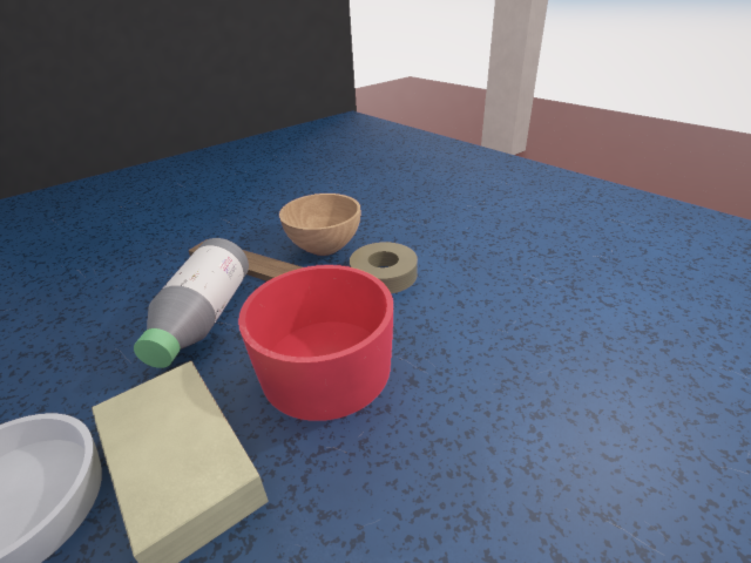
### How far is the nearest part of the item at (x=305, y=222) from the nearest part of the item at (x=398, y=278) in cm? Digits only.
1.7

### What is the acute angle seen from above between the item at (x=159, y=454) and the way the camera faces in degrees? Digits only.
36

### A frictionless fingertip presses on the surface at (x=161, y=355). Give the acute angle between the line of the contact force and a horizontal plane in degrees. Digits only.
0

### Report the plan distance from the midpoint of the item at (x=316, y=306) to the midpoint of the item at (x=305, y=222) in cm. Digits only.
19.1

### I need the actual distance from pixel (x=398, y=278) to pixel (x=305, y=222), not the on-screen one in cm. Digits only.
15.7

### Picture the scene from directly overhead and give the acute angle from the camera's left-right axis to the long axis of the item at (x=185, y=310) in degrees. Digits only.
83

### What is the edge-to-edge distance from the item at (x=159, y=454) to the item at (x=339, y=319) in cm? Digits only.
3.3

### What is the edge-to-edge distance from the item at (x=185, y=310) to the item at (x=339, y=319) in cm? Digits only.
5.1

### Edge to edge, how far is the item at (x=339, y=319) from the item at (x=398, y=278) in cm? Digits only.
5.1

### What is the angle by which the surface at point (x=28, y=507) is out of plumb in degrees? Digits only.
90

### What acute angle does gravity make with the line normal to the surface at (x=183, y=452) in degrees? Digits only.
0

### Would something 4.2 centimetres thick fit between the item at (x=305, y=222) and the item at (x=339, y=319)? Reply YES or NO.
YES

